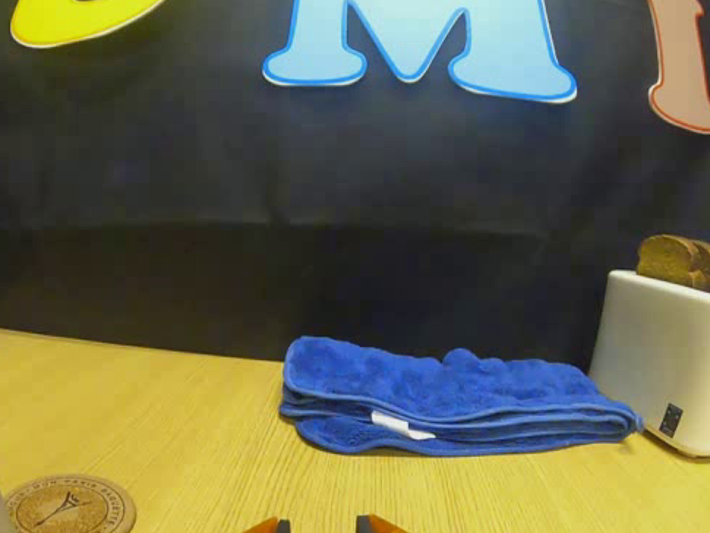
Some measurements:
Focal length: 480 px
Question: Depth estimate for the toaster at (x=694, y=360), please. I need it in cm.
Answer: about 33.4 cm

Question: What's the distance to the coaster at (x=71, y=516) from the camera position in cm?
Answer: about 19.7 cm

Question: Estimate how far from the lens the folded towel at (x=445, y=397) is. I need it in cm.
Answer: about 41.1 cm

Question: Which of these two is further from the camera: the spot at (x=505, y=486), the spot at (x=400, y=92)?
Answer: the spot at (x=400, y=92)

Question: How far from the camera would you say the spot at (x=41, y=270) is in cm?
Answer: about 56.3 cm

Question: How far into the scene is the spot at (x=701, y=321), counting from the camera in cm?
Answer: about 33.4 cm

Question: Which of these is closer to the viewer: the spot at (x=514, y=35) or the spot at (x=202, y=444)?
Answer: the spot at (x=202, y=444)

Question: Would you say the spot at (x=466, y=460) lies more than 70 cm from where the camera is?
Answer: no

